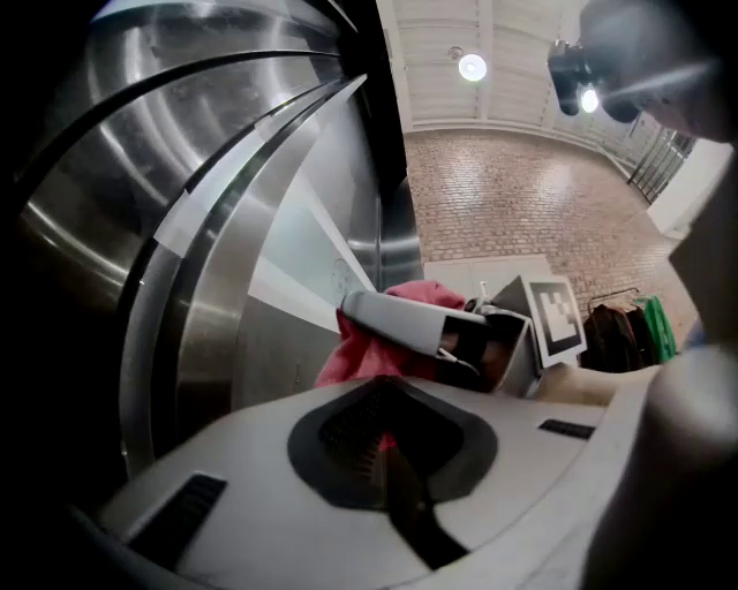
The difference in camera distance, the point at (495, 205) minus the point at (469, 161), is -0.41m.
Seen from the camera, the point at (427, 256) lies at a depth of 1.57m.
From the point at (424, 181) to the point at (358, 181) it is 1.88m.
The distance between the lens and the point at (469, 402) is 0.07m.
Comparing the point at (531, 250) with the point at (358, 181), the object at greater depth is the point at (531, 250).
